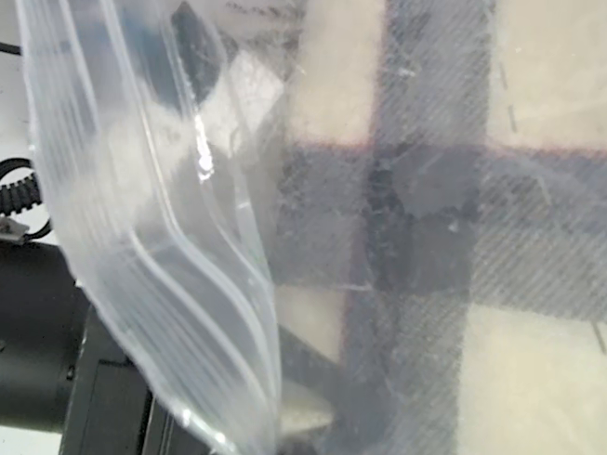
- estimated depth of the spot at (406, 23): 24.3 cm.
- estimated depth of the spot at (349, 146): 24.8 cm.
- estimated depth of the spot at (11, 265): 20.1 cm.
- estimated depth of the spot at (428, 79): 24.0 cm.
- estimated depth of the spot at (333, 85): 25.2 cm.
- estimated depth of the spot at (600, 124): 21.7 cm.
